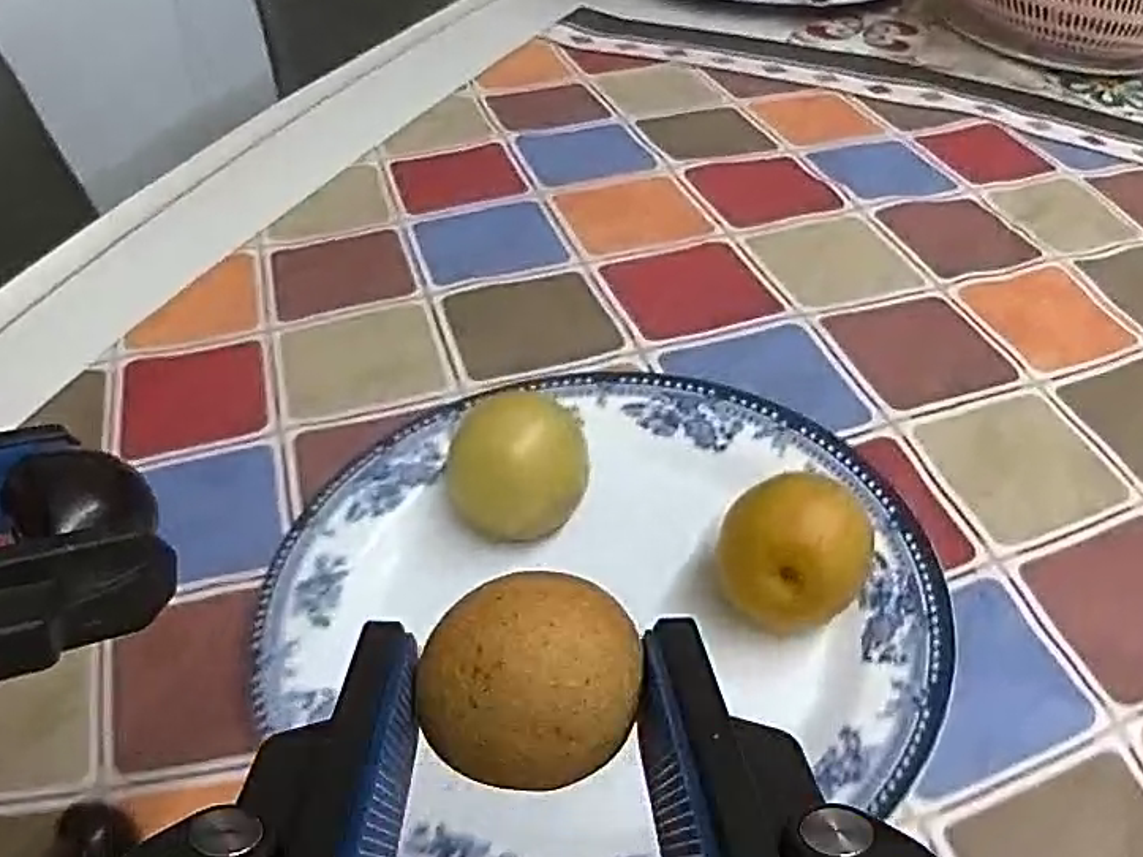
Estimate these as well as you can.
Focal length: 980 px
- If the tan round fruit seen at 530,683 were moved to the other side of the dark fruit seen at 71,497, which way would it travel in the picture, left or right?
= left
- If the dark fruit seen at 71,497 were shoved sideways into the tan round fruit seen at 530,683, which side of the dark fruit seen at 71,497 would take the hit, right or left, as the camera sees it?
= right
